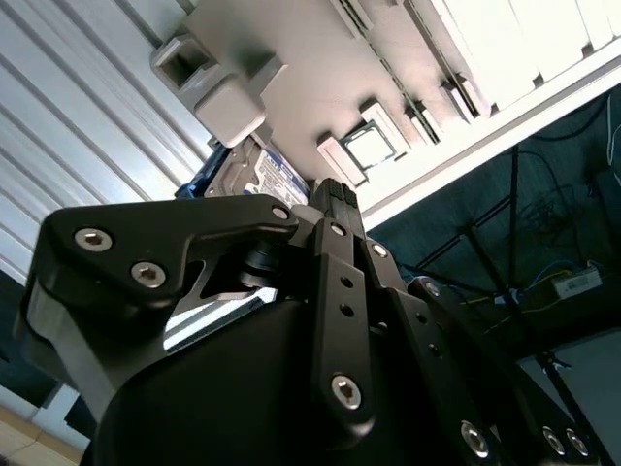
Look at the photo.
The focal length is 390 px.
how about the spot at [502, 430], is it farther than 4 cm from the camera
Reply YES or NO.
YES
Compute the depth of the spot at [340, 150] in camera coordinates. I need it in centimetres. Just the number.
34.4
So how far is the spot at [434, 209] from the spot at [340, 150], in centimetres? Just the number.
104.2
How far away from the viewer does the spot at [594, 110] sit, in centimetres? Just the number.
113.7
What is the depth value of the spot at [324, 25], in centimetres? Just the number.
30.1
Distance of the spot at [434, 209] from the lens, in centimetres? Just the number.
130.7
